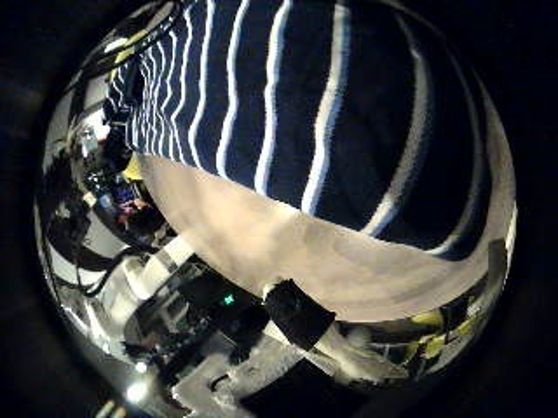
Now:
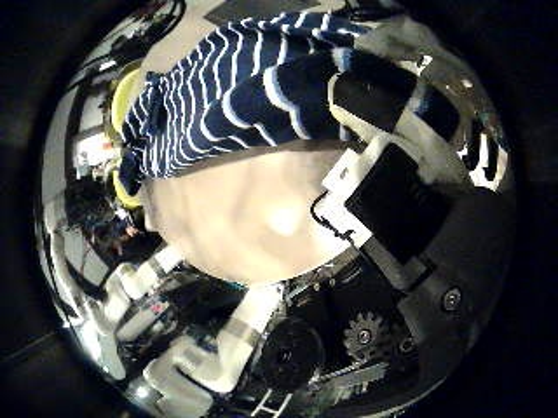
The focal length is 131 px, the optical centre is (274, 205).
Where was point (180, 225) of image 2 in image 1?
[199, 233]
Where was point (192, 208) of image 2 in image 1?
[227, 226]
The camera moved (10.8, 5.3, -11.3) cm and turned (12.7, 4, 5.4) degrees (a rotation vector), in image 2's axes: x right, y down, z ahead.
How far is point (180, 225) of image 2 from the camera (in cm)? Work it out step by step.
In image 1: (199, 233)
Lens distortion: too large to triangulate
Depth by eye: about 29.4 cm
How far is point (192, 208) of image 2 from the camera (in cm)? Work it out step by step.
In image 1: (227, 226)
Lens distortion: too large to triangulate
Depth by eye: about 24.0 cm
